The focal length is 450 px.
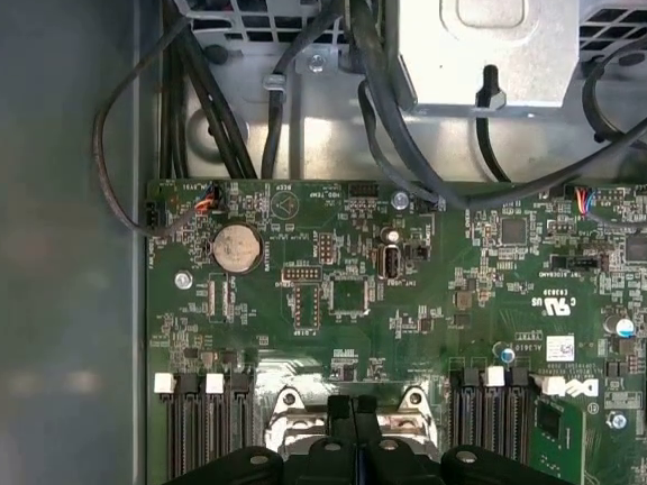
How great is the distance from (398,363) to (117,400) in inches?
4.56

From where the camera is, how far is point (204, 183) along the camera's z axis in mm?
195

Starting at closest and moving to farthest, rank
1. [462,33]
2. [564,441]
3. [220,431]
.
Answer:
[462,33]
[564,441]
[220,431]

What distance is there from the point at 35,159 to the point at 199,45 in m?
0.11

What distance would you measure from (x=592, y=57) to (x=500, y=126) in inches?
2.19

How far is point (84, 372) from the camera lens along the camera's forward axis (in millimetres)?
148

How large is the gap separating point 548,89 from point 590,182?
0.367ft

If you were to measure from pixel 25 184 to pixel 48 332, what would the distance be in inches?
1.68

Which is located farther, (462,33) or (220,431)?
(220,431)

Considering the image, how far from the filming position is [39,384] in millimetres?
124

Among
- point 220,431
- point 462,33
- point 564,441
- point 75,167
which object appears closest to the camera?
point 462,33

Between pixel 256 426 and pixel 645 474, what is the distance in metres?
0.18

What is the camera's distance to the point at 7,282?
11.1 cm

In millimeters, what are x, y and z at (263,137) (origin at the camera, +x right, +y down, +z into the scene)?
(-28, -50, 211)

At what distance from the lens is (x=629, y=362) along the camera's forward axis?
0.20 metres

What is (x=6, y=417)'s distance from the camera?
11.0cm

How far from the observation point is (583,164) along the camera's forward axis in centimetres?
18.6

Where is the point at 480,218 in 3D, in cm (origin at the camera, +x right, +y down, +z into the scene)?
(7.0, -1.1, 19.8)

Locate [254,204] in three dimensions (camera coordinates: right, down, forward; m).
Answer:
(-0.030, -0.016, 0.195)

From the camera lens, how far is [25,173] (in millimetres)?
117

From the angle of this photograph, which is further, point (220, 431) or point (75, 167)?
point (220, 431)

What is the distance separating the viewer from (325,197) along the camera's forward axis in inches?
7.72

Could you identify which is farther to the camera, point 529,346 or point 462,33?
point 529,346
